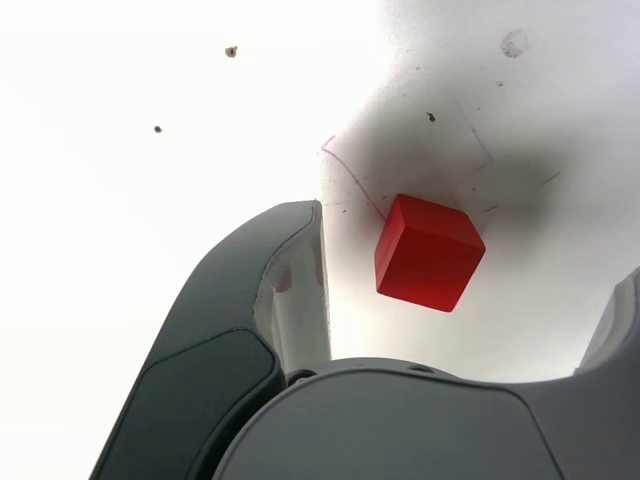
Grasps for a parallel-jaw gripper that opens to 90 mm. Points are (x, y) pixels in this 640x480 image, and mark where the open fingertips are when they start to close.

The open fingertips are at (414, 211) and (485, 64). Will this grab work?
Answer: No

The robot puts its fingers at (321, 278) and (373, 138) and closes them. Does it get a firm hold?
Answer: No

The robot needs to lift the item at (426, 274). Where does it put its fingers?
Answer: [[386, 299], [455, 168]]

